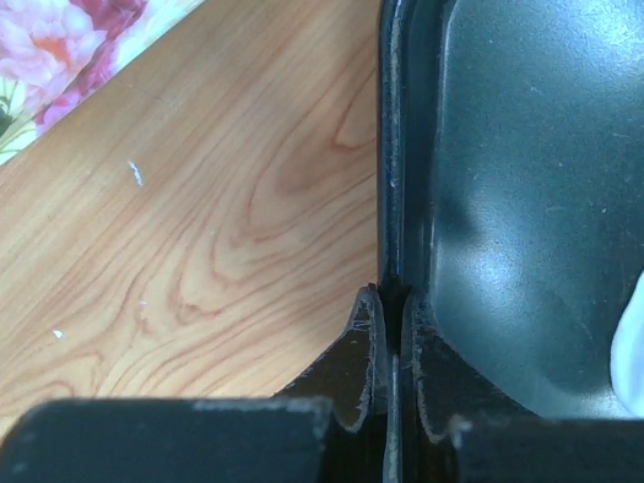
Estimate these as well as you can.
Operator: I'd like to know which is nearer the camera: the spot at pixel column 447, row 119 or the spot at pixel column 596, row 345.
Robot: The spot at pixel column 447, row 119 is closer.
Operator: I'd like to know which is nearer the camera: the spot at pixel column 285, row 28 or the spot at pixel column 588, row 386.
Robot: The spot at pixel column 285, row 28 is closer.
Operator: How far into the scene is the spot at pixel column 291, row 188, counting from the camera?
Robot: Roughly 15.4 cm.
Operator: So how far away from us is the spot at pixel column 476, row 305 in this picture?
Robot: Approximately 16.1 cm.
